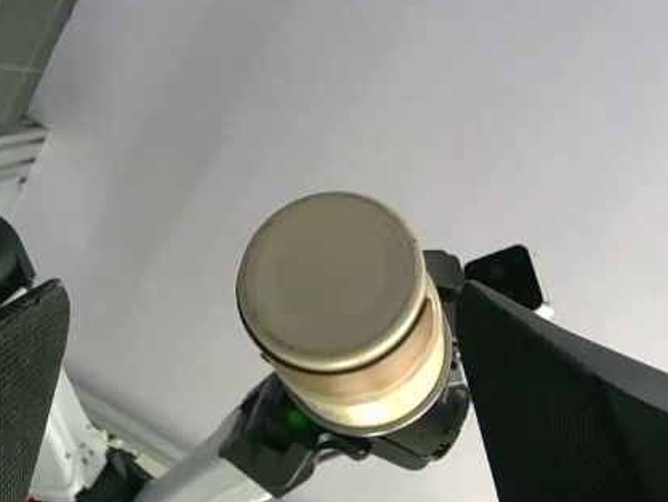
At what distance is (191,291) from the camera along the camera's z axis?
80.4 cm

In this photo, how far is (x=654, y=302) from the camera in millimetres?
775

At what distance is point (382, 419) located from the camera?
250mm

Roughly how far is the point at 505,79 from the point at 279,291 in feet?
1.879

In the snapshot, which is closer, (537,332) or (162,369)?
(537,332)

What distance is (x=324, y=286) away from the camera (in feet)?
0.699

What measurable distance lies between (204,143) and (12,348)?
25.94 inches

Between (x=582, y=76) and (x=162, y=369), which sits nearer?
(x=582, y=76)

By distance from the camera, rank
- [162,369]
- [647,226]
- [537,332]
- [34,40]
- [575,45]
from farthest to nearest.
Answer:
1. [162,369]
2. [647,226]
3. [575,45]
4. [34,40]
5. [537,332]

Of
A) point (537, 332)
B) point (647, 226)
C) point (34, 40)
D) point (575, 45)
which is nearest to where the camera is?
point (537, 332)

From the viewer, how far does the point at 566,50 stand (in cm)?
69.6

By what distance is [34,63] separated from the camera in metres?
0.630

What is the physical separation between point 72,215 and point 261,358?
0.307 metres

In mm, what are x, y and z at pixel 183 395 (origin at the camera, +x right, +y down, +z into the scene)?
(-205, 195, 848)

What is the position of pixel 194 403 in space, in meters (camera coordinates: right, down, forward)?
(-0.190, 0.206, 0.850)

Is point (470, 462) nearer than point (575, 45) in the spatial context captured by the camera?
No

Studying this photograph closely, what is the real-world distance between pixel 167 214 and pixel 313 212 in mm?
589

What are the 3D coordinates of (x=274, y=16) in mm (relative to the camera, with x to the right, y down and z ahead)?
(-68, -266, 699)

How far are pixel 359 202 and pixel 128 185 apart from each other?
2.003 ft

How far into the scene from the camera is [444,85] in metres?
0.713

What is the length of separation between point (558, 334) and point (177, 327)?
75.3 cm

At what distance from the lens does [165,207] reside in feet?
2.536

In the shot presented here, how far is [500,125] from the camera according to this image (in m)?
0.723
